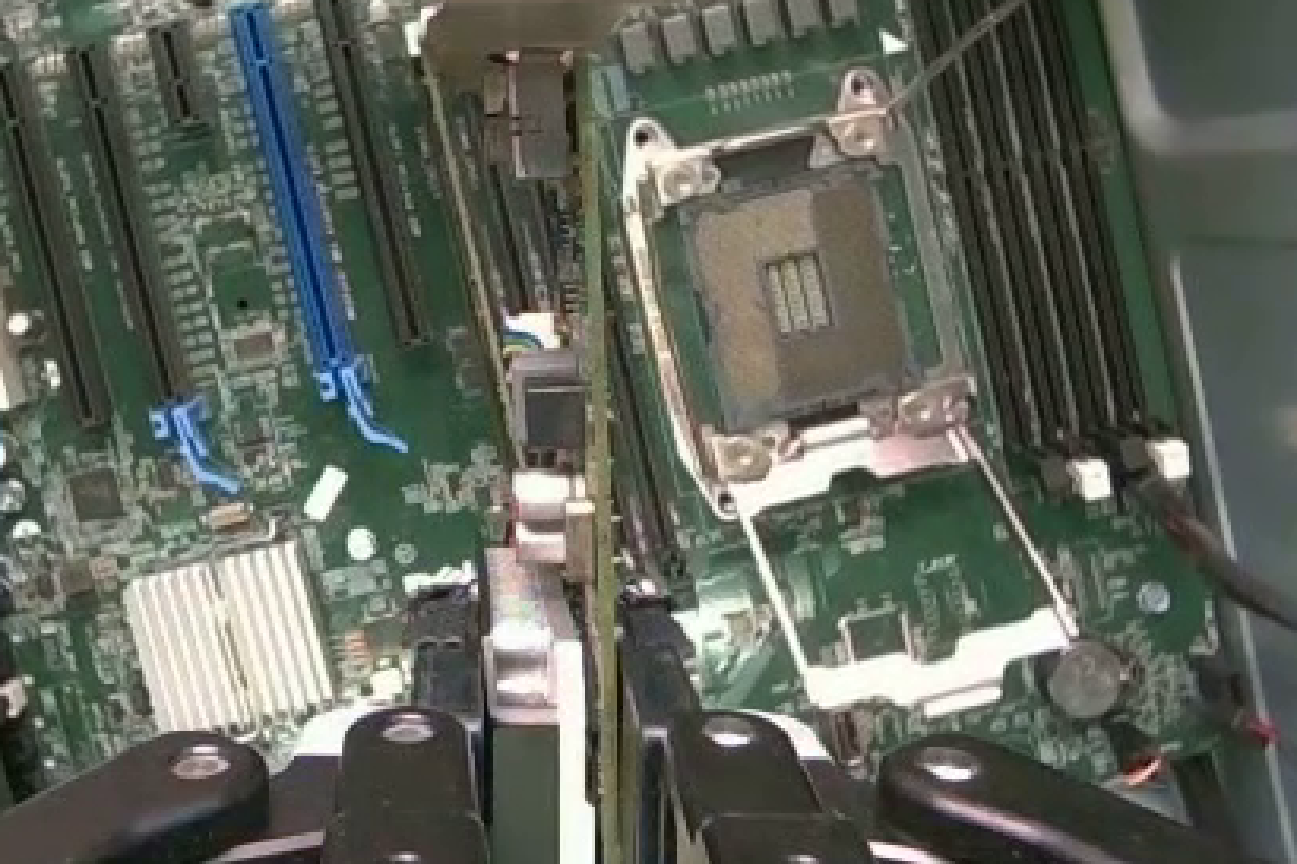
Q1. What does the CPU socket measure across, in centimeters?
A1. Roughly 7.7 centimeters.

Q2. Tell me how far into the scene the motherboard sits, measured from the camera. (Unit: centimeters)
A2. Roughly 30.8 centimeters.

Q3. Estimate depth: the CPU socket. (Unit: centimeters)
A3. Roughly 31.1 centimeters.

Q4. Judging from the image, how far is the CPU socket at pixel <782, 248> from the motherboard at pixel <223, 299>, in centimeters?
A4. Roughly 14.0 centimeters.

